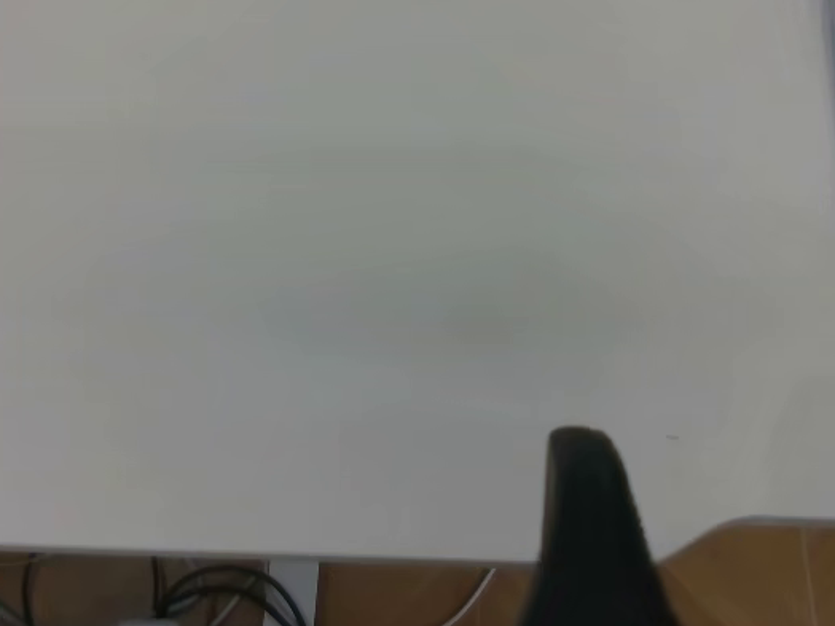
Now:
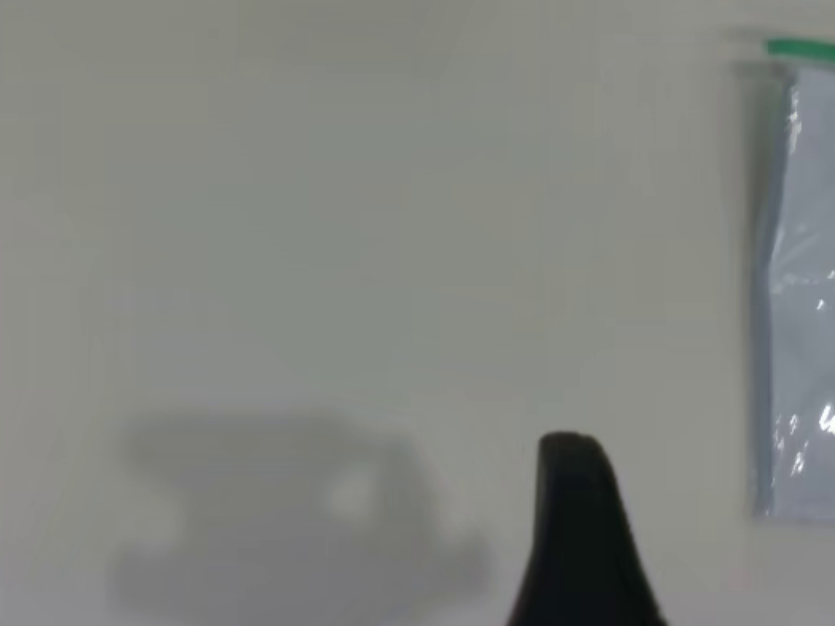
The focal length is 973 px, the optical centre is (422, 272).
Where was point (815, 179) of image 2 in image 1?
out of view
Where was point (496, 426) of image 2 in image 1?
[613, 131]
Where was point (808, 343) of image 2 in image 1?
out of view
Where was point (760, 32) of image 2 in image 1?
out of view
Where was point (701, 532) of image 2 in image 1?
[800, 208]
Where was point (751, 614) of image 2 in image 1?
out of view
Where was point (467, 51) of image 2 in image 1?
out of view
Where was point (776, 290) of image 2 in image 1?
out of view
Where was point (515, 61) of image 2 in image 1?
out of view
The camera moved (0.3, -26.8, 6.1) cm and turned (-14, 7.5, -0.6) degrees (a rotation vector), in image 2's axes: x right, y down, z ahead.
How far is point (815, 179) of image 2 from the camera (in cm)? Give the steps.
In image 1: out of view, so can't triangulate
Estimated depth ≈ 46.9 cm
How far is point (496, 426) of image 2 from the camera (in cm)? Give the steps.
In image 1: (613, 131)
Lens distortion: small
With the camera's turn undone = (613, 131) rotated by (14, -7.5, 0.6) degrees = (494, -120)
Shift in y = -120 - 426 = -546 px
Pixels from centre = -120 - 272 = -392 px
Depth = (focal length · move down - pixels from centre · move ahead) / shift = (973 · (-26.8) - (-392) · 6.1) / (-546) = (-26076.4 - (-2391.2)) / (-546) = -23685.2 / (-546) = 43.4 cm
